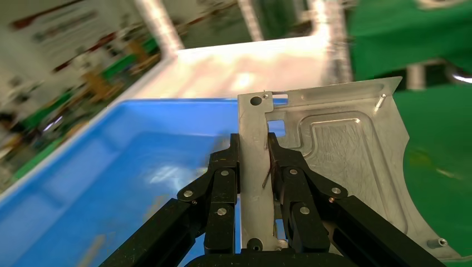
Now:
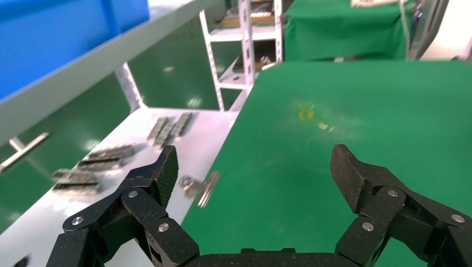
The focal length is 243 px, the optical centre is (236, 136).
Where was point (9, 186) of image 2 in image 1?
hidden
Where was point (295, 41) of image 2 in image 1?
[362, 58]
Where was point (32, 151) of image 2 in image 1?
hidden
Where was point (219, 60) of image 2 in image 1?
hidden
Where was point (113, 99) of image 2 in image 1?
hidden
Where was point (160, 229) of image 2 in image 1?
on the gripper
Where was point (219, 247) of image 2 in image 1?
out of view
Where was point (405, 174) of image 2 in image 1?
out of view
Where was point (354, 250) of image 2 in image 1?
on the gripper
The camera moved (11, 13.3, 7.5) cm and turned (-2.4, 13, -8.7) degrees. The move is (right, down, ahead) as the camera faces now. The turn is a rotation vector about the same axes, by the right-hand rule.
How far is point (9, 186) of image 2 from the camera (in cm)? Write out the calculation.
Same point in image 1: hidden, so can't triangulate
Depth ≈ 188.8 cm
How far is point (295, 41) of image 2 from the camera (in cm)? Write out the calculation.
Same point in image 1: (362, 58)
Lens distortion: small
Without the rotation = (362, 58) rotated by (2.4, -13, 8.7) degrees = (310, 69)
Disparity in y = 69 - 41 = 28 px
Pixels from centre = 69 - 136 = -67 px
Depth = (focal length · move down - pixels from centre · move ahead) / disparity = (243 · 13.3 - (-67) · 7.5) / 28 = (3231.9 - (-502.5)) / 28 = 3734.4 / 28 = 133.4 cm
